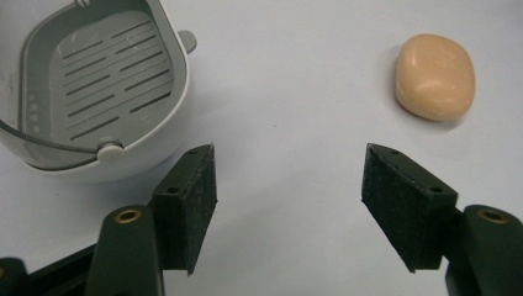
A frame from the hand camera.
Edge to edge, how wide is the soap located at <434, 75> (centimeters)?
Something like 5.9 centimeters.
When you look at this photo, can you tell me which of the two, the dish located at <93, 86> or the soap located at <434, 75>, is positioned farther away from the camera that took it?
That's the soap.
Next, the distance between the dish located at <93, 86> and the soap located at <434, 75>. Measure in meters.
Around 0.225 meters.
